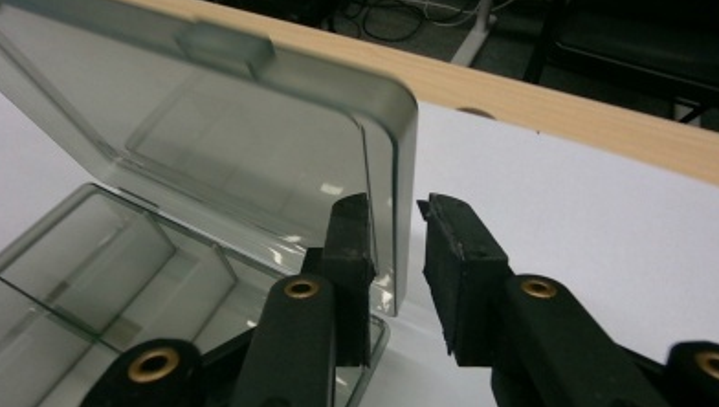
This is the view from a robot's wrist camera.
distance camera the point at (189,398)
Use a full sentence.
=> From where the picture was taken, the point at (189,398) is about 5.3 cm away.
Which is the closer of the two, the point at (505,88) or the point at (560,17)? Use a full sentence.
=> When the point at (505,88) and the point at (560,17) are compared by distance to the camera, the closer is the point at (505,88).
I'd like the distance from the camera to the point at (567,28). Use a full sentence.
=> The depth at the point at (567,28) is 83.2 cm.
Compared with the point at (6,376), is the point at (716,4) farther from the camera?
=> Yes.
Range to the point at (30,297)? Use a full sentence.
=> The depth at the point at (30,297) is 19.1 cm.
